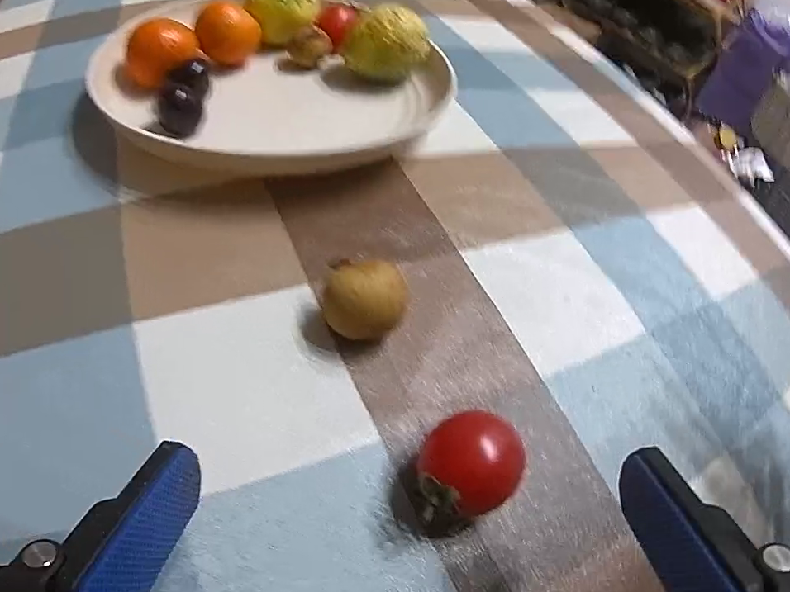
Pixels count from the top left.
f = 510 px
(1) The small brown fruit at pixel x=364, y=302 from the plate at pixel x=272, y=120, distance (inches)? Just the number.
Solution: 5.2
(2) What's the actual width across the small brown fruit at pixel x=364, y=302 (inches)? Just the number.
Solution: 1.1
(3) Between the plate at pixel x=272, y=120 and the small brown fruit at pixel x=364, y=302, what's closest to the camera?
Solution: small brown fruit
